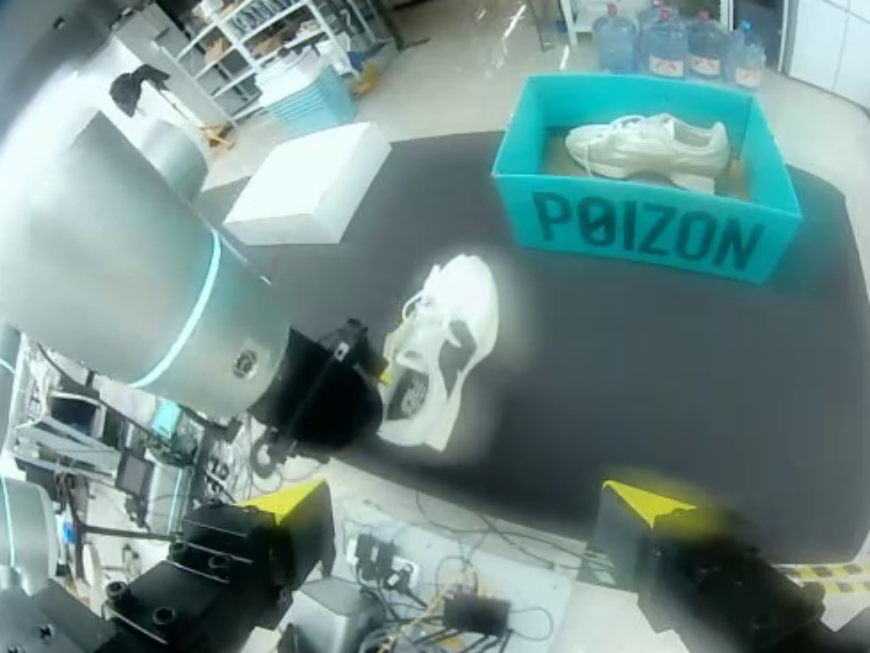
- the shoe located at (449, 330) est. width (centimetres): 11.8
